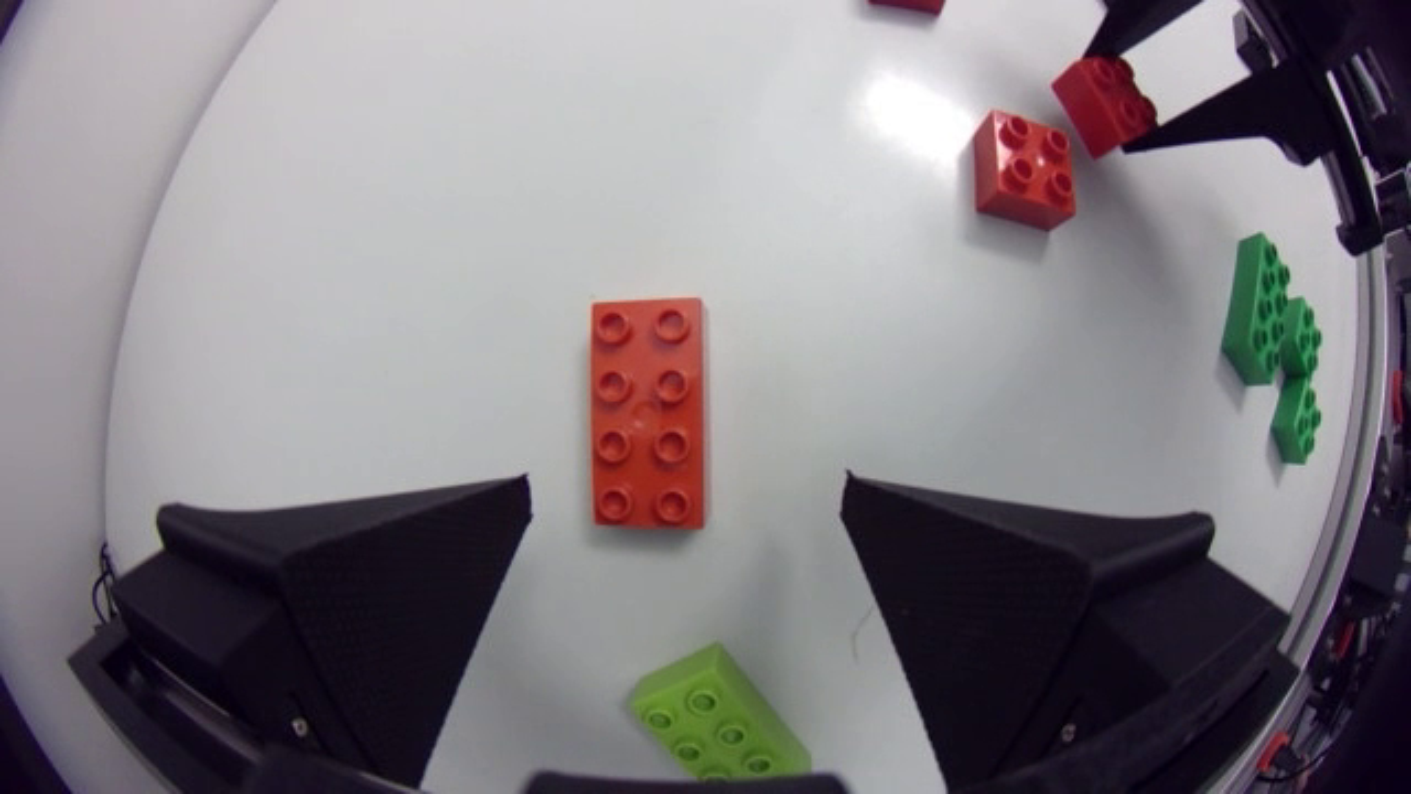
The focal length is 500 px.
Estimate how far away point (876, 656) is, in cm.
13.6
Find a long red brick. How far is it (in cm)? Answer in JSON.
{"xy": [647, 413], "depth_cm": 13.3}
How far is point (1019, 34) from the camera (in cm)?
14.2
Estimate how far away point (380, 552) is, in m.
0.057
